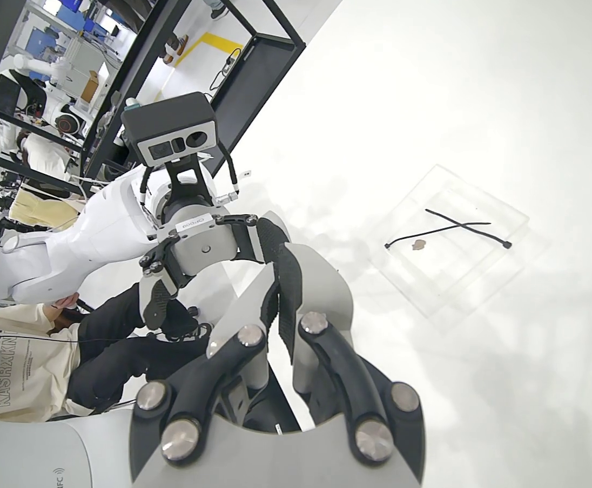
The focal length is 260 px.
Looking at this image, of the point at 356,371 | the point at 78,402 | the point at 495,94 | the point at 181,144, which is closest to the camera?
the point at 356,371

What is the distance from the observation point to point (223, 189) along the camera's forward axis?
0.502 metres

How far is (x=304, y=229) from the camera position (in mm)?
367

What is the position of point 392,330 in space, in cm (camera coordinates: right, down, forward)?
(10.0, 8.8, 27.1)

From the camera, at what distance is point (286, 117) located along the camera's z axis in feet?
1.445

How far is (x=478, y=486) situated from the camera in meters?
0.198

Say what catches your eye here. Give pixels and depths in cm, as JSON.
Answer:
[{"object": "tray", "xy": [437, 284], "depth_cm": 25.5}]

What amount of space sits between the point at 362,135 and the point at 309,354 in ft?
1.092

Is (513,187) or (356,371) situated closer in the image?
(356,371)

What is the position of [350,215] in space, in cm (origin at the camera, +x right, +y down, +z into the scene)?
(6.9, -3.9, 32.9)

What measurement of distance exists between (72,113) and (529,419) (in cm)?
231.8

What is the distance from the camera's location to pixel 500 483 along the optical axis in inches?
7.47

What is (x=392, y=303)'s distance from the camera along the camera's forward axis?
276 millimetres

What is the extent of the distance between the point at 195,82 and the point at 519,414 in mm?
2098

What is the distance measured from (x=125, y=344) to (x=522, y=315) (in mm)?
898

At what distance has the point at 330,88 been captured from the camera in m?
0.396

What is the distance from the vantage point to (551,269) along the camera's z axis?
0.672 feet

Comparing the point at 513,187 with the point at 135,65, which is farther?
the point at 135,65
